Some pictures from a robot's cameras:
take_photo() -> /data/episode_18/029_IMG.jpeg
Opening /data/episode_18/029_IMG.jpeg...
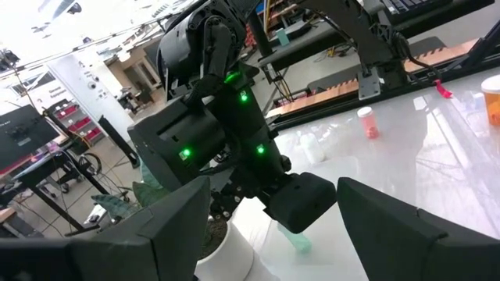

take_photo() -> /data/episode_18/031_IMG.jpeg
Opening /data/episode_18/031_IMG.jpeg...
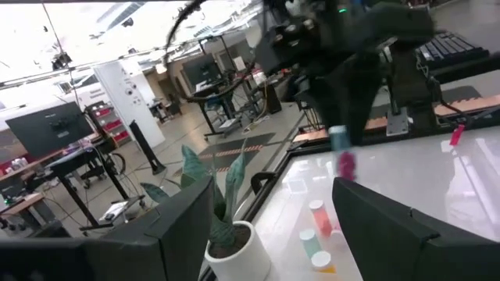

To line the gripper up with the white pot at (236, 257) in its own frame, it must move 9.3in down.
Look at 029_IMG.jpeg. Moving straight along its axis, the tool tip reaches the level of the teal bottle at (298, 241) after 7.7in.
